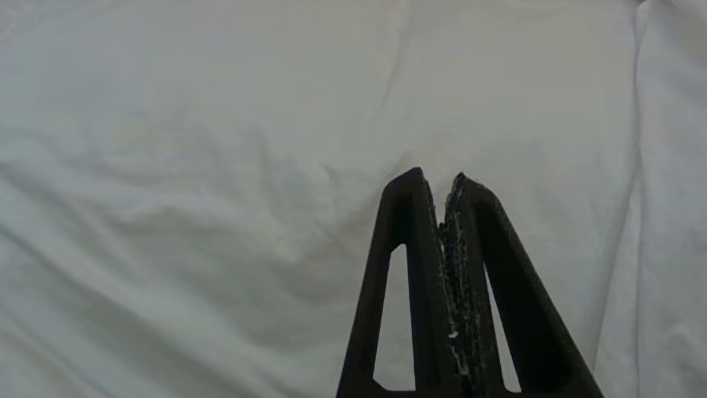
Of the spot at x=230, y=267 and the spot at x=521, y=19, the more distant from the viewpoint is the spot at x=521, y=19.
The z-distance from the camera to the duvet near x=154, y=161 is 44.5 cm.
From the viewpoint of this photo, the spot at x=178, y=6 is 53.3 cm away.
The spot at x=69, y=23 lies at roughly 51.5 cm from the camera.
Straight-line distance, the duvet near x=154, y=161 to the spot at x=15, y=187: 9.6 cm.
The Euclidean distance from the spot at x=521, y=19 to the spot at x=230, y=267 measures 29.5 cm.
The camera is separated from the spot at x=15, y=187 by 44.9 cm.
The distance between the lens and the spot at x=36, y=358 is 44.4 cm.
